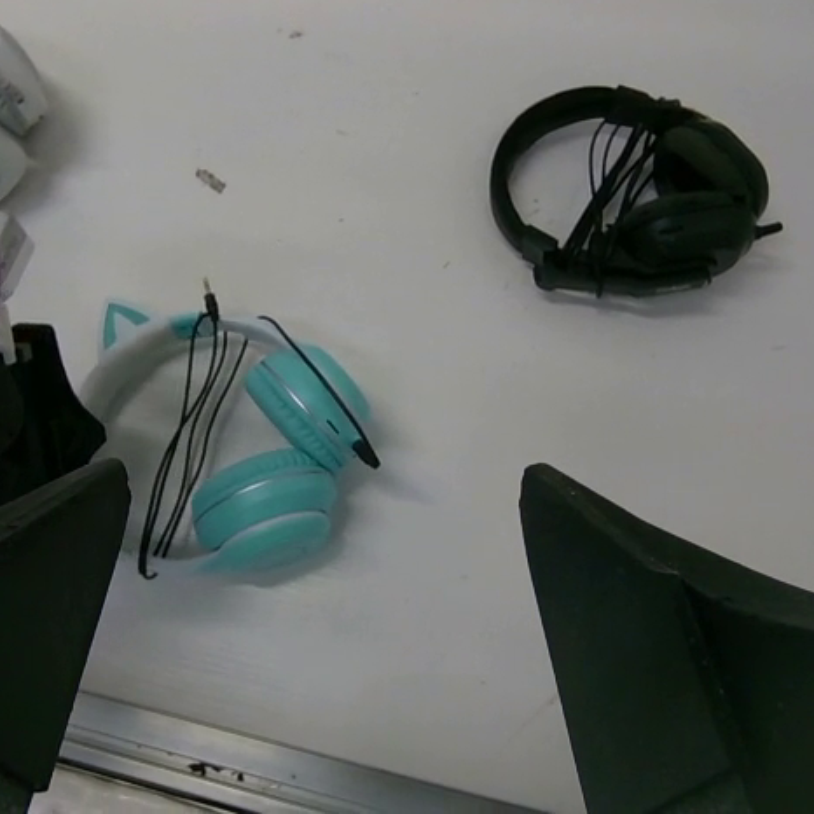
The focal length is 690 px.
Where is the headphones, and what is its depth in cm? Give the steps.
Location: (668, 245)
Endpoints: (489, 192), (767, 192)
Apparent span = 767 - 489 = 278 px
Actual span ~ 18.3 cm
Distance = focal length * actual span / apparent span = 690 * 18.3 / 278 = 45.4 cm
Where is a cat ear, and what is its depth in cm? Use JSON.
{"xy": [124, 317], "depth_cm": 50.9}
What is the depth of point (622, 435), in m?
0.460
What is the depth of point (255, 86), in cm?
58.9
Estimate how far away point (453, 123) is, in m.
0.562
